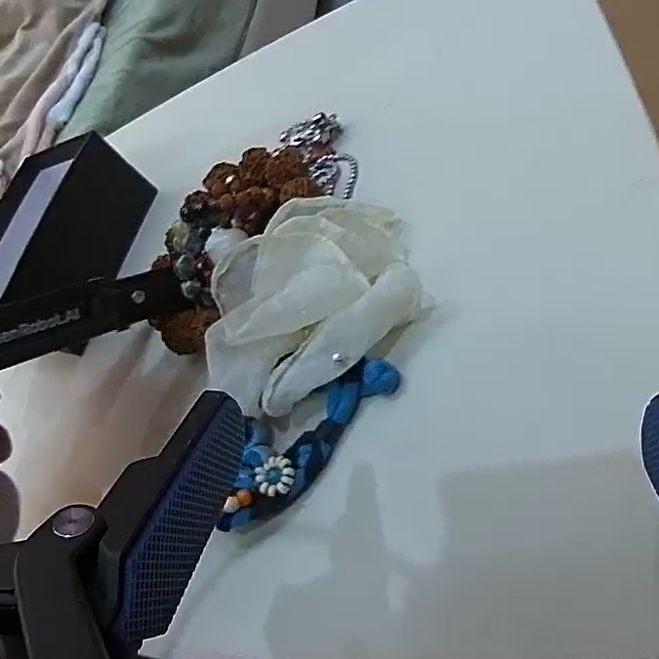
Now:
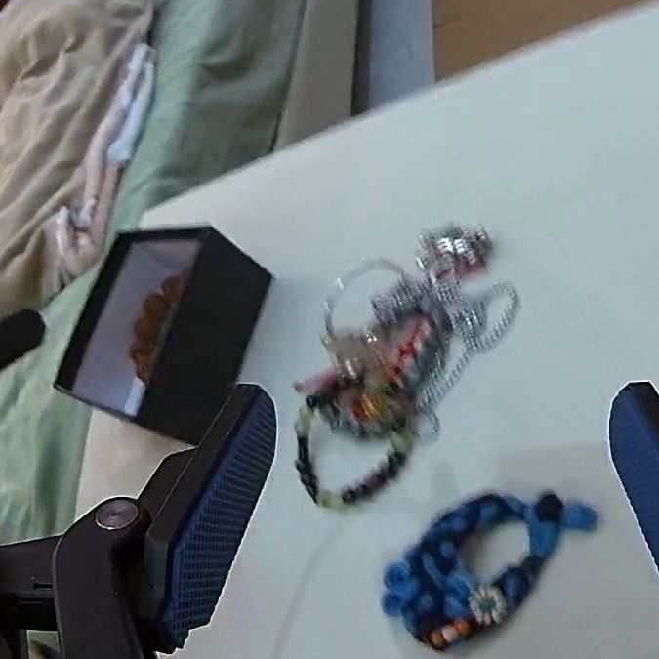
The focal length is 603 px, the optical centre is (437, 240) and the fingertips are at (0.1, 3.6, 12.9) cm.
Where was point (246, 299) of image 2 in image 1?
[129, 205]
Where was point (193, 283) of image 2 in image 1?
[71, 177]
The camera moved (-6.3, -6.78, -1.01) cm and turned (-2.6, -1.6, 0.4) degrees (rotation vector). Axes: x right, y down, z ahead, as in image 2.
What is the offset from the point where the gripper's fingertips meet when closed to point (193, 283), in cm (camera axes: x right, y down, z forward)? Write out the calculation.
Same point in image 1: (71, 177)
Lens distortion: too large to triangulate
Depth by eye: about 30.3 cm
Right of the camera: about -13.0 cm
Down from the camera: about 2.3 cm
From the fingertips = (right, down, depth) - fingertips = (-13.0, 2.3, 30.3) - (0.1, 3.6, 12.9) = (-13.1, -1.3, 17.4) cm
Between the fingers? no
